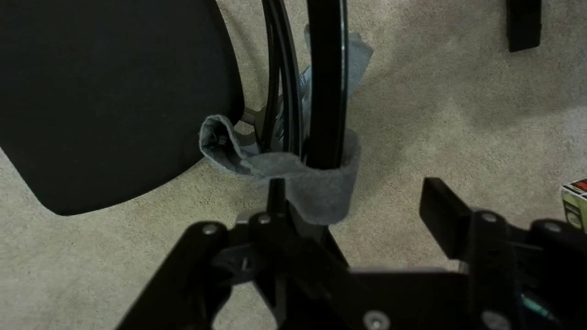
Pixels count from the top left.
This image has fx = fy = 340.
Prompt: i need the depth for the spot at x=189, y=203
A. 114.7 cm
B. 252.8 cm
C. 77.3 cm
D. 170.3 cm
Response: A.

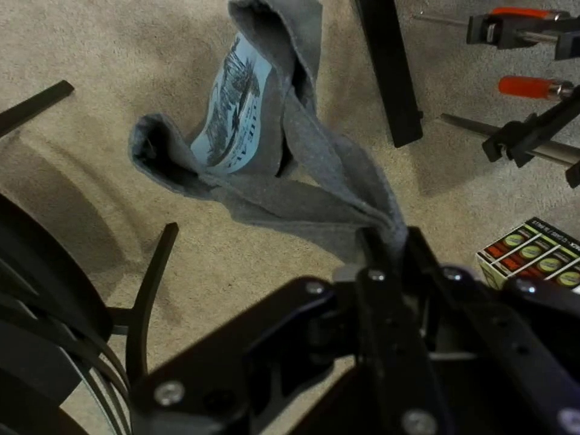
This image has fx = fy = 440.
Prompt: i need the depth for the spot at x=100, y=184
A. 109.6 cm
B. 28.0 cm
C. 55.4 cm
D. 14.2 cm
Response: A.

